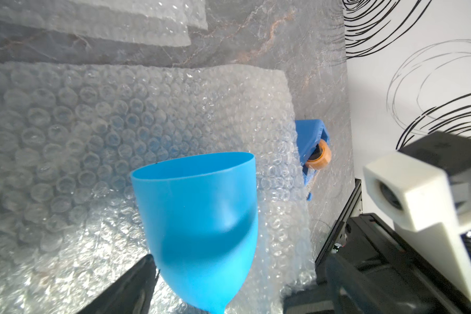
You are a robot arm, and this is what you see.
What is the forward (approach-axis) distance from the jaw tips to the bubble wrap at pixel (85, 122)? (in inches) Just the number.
1.9
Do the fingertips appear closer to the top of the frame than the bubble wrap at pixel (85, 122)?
no
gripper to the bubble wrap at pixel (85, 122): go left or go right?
left
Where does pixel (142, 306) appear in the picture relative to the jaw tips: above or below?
below
